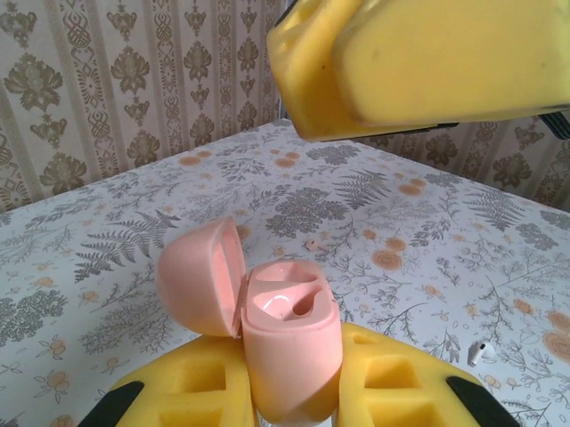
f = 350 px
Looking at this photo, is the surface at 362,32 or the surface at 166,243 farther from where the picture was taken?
surface at 166,243

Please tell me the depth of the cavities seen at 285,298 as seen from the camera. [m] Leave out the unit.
0.079

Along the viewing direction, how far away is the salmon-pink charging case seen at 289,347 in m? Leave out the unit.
0.062

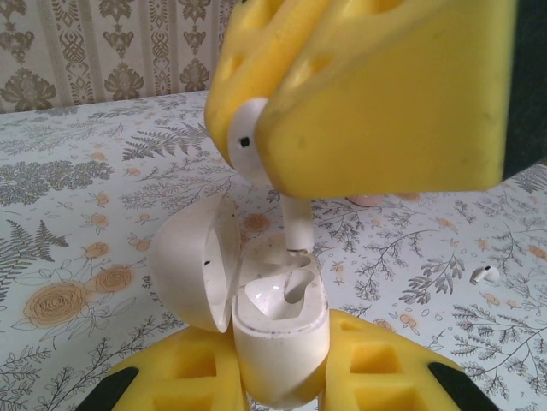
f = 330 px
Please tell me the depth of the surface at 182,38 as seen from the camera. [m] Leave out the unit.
0.609

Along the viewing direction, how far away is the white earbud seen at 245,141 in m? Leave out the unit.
0.058

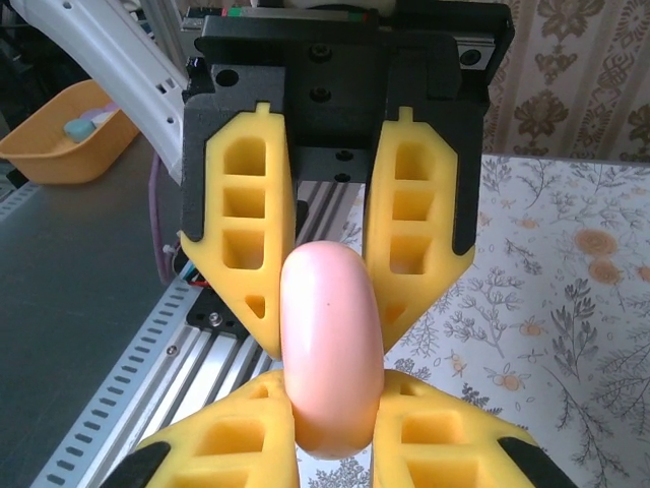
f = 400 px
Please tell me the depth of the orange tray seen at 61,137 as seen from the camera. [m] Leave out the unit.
0.708

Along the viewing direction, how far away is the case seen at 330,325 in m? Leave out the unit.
0.078

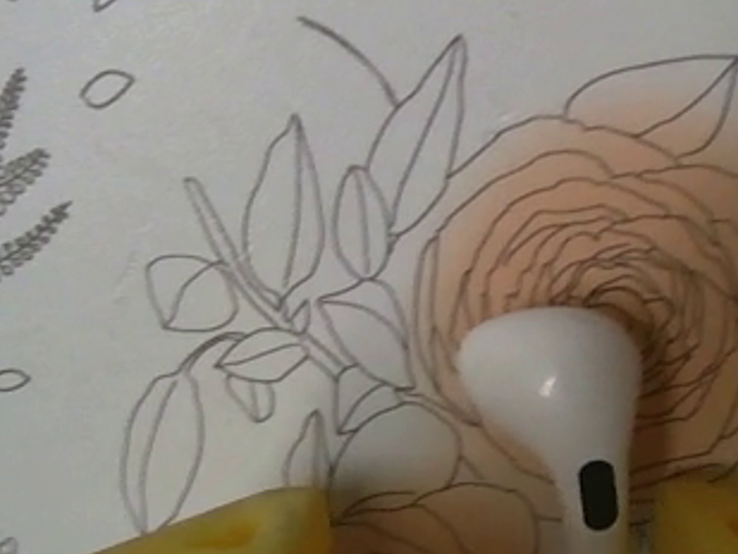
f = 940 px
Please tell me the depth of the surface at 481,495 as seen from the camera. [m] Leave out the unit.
0.099

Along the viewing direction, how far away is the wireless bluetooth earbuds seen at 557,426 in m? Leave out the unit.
0.083

